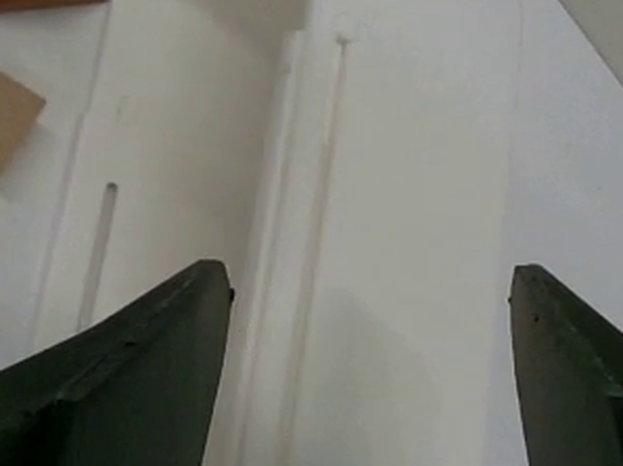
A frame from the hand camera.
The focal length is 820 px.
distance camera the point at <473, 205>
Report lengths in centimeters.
Maybe 23.9 cm.

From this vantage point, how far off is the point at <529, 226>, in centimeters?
44.7 cm or so.

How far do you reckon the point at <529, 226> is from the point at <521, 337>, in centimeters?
Just about 32.6 cm.

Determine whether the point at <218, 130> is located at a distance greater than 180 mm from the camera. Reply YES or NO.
YES

